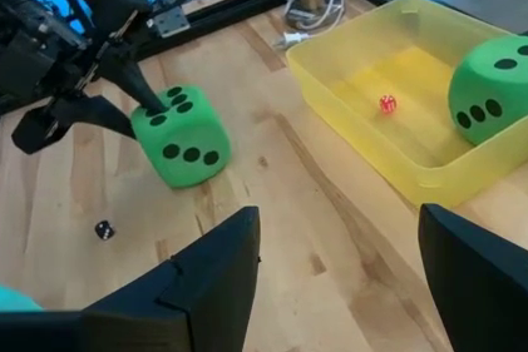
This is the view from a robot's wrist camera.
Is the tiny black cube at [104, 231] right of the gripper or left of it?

left

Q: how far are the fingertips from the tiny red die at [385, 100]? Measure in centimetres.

36.1

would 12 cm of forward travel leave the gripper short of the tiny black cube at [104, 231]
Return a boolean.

True

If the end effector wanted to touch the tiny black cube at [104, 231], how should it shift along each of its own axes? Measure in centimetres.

left: 21.5, down: 15.1, forward: 25.5

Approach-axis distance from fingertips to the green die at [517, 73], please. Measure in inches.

9.4

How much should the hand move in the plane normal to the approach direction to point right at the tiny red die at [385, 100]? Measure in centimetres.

right: 7.1, down: 4.2

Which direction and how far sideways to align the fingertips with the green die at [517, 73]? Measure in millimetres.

right: 156

